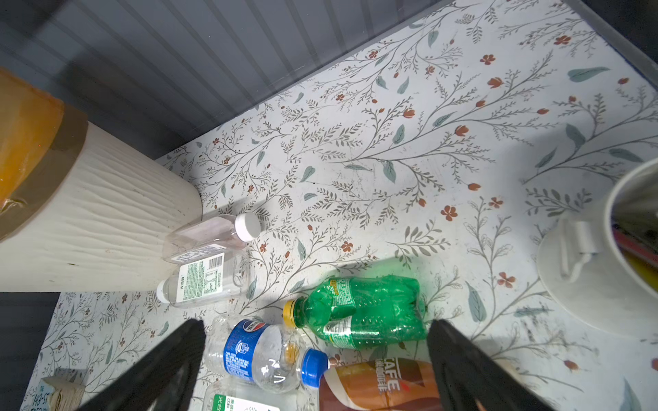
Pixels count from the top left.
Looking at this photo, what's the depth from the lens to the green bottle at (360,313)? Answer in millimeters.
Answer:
233 millimeters.
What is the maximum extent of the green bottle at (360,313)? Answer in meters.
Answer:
0.157 meters.
